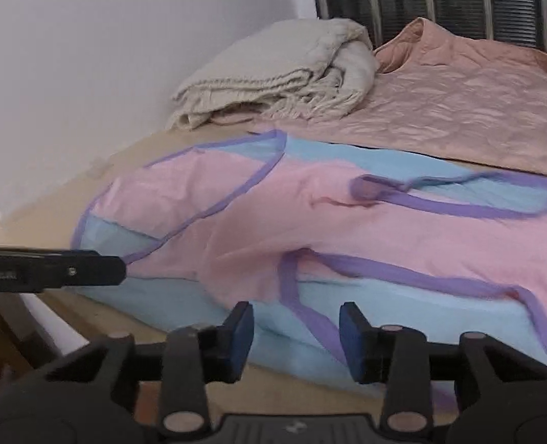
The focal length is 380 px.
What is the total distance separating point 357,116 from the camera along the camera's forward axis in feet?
1.537

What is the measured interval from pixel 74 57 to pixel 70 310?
0.427 metres

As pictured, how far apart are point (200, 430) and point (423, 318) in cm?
15.1

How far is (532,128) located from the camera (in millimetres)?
348

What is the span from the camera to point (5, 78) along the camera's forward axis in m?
0.402

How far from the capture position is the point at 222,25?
28.67 inches

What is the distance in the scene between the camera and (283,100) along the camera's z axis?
0.519 meters

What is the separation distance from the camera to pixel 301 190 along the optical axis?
0.334 metres

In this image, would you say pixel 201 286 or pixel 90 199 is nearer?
pixel 201 286

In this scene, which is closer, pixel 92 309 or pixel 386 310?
pixel 386 310

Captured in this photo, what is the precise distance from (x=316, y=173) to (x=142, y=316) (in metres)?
0.210

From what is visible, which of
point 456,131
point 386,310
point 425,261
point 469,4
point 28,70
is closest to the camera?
point 386,310

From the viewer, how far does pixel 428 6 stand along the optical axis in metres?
0.685

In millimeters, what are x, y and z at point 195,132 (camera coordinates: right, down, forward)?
(-126, -143, 584)

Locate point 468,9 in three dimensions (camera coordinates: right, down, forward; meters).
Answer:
(0.428, -0.477, 0.664)

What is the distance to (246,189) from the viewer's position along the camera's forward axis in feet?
1.171

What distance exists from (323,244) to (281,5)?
858mm

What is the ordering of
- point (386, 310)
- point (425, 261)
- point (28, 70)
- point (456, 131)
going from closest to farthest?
point (386, 310) → point (425, 261) → point (456, 131) → point (28, 70)

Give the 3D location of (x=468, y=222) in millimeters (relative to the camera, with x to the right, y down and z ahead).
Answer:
(138, 1, 243)

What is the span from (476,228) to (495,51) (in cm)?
64.3

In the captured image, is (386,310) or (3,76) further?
(3,76)

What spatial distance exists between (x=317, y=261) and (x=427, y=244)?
7.3 cm

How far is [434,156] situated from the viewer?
1.131ft
